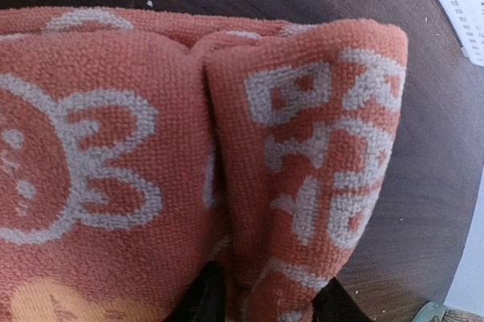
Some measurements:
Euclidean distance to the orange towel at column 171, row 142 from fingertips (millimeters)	61
